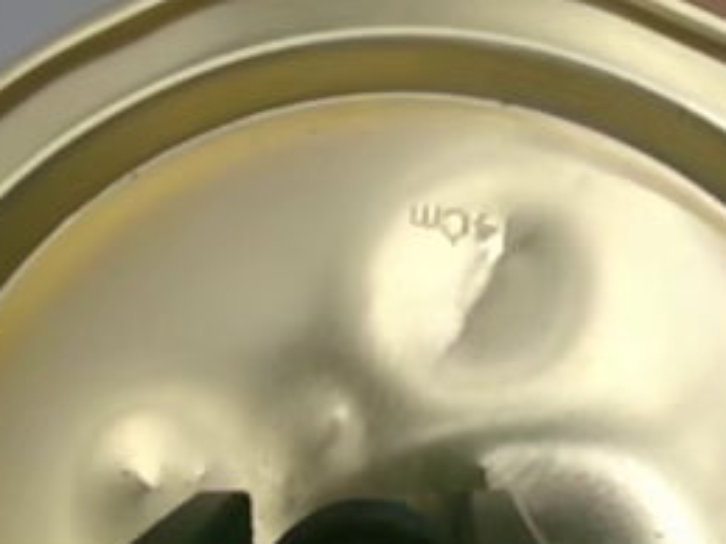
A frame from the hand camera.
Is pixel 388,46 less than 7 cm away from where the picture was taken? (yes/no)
no
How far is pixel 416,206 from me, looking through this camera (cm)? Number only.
14.3
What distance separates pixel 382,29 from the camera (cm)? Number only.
13.9
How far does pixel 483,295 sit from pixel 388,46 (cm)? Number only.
3.4
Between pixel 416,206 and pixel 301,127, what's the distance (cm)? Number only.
1.9
